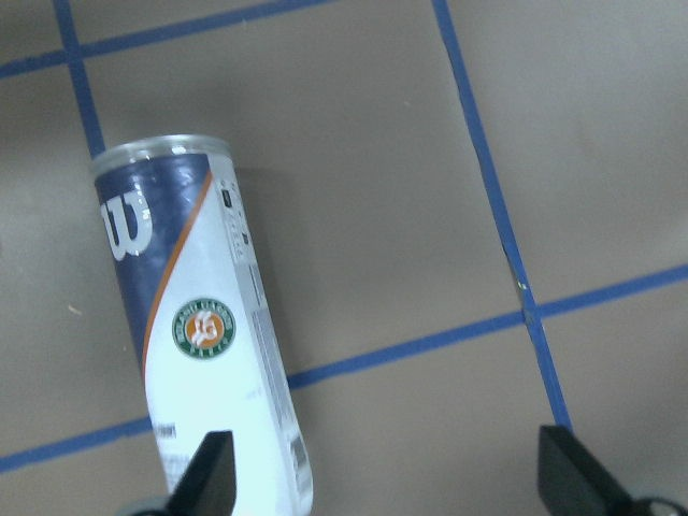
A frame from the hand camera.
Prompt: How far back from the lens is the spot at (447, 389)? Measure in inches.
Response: ~12.9 inches.

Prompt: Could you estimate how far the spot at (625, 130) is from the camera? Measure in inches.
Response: ~13.4 inches.

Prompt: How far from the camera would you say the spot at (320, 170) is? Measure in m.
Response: ~0.328 metres.

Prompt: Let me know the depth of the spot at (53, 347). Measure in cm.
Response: ~31.3 centimetres.

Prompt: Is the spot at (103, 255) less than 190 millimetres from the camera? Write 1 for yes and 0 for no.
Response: 0

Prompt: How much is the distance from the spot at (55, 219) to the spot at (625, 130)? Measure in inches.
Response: ~15.0 inches.

